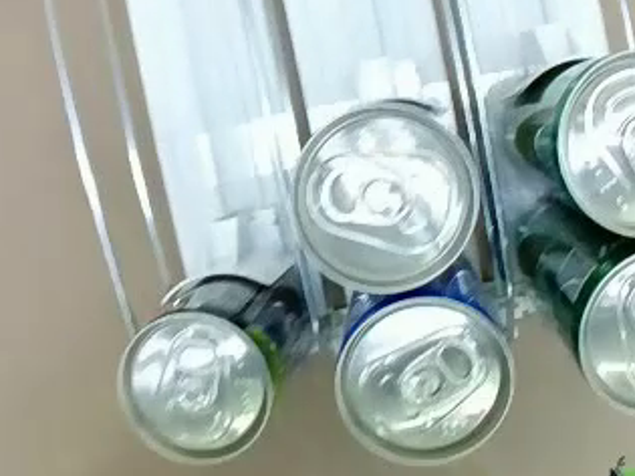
In image coordinates, is the blue can at pixel (426, 378) located right or left of the black Pepsi can at pixel (200, 384)? Right.
Does the width of the blue can at pixel (426, 378) fall short of 0.03 m? No.
